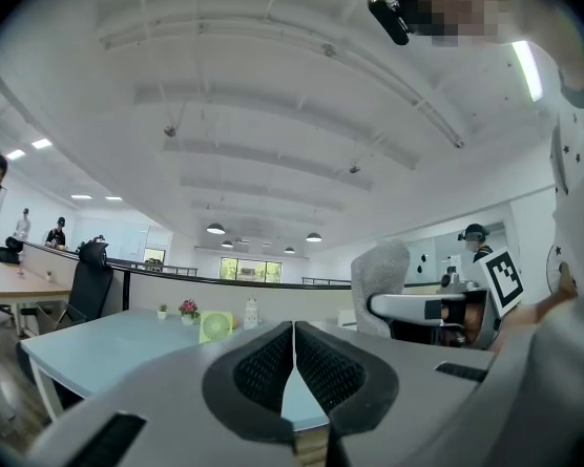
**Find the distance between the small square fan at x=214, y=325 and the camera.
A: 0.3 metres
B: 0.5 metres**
B: 0.5 metres

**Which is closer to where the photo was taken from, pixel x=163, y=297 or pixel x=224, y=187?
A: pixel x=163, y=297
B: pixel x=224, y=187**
A: pixel x=163, y=297

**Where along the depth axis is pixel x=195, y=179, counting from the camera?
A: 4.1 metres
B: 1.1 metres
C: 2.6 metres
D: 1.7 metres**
A: 4.1 metres

